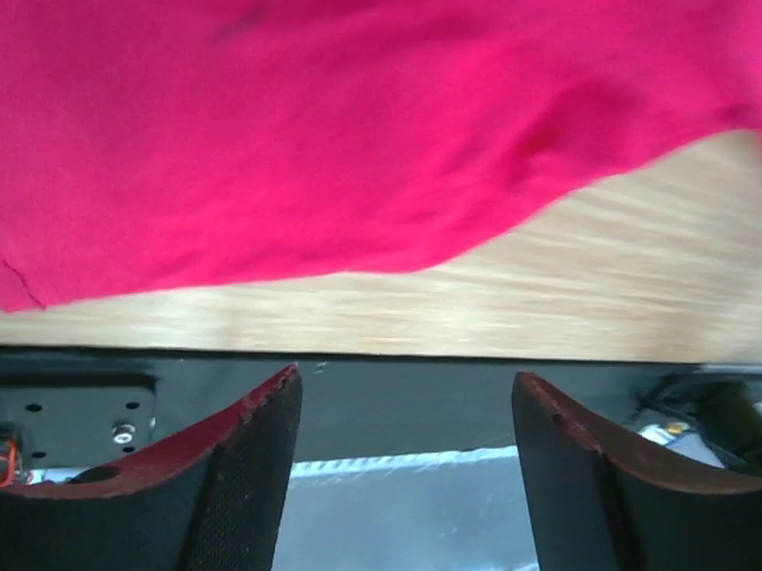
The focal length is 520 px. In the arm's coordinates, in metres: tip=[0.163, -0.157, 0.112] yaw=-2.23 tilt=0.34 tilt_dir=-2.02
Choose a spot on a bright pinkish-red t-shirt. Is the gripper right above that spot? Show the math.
Bright pinkish-red t-shirt: at (329, 132)
Going straight down, the gripper lands at: (333, 200)
Error right in the image: about 0.002 m
Error up in the image: about 0.030 m
Image right, in the arm's axes = (cos(yaw), sin(yaw)) = (cos(-2.23), sin(-2.23)) = (-0.612, -0.790)
Image up, in the arm's axes = (-sin(yaw), cos(yaw)) = (0.790, -0.612)
Move = error right * image right + error up * image up = 0.002 * (-0.612, -0.790) + 0.030 * (0.790, -0.612) = (0.022, -0.020) m
Goal = tip + move = (0.163, -0.157) + (0.022, -0.020) = (0.185, -0.177) m
Distance to move = sqrt(0.022^2 + (-0.020)^2) = 0.030 m
Lined up (within 0.02 m)? 0.030 >= 0.02, so no
